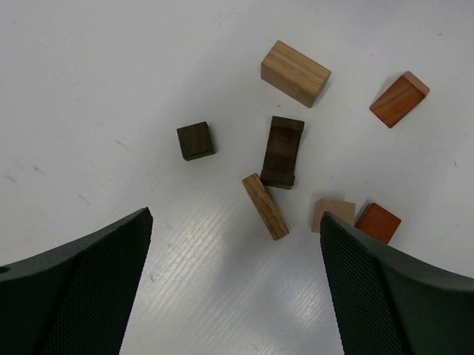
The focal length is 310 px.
[request] Question for the scene: gripper goes 10 centimetres ahead in its facing direction — is the reddish-brown block at (x=377, y=222) still beyond it? (Y/N)
[reply] N
[request] I need to line up with the reddish-brown block at (x=377, y=222). How far sideways?
[reply] Right by 12.3 centimetres
[request] how far do I still have to push forward to be even with the plank at (x=264, y=204)
[reply] 7.3 centimetres
[request] am i left of the plank at (x=264, y=204)
(Y/N)
[reply] Y
